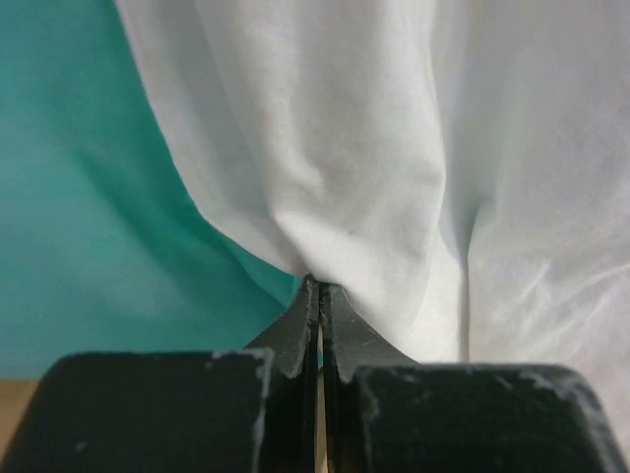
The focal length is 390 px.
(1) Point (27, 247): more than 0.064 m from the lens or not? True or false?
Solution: True
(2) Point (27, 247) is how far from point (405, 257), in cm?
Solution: About 15.1 cm
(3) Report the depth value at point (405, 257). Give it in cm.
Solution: About 14.6 cm
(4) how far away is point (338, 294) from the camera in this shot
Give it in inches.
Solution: About 4.9 in
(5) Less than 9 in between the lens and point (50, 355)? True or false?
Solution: True
